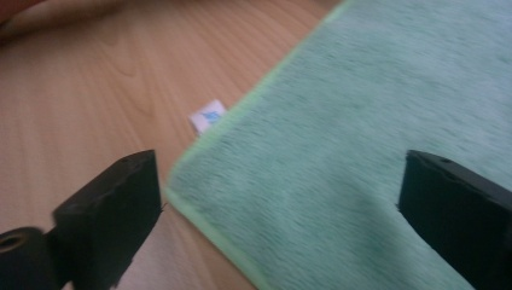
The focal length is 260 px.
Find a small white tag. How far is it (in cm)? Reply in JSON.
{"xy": [207, 116], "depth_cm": 15.5}
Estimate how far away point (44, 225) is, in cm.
13.7
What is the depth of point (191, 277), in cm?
11.7
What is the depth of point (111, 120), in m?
0.164
